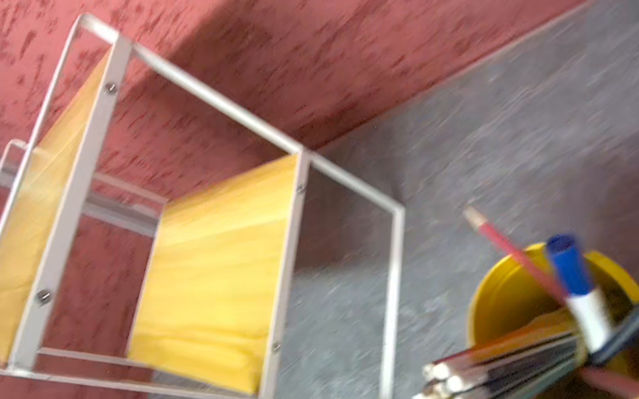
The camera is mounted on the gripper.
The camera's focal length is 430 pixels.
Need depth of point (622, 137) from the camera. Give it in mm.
366 millimetres

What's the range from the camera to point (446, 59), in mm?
516 millimetres

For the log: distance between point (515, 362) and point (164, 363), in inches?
14.1 inches

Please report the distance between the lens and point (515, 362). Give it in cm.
23.1 centimetres

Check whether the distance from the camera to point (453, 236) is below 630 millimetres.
yes

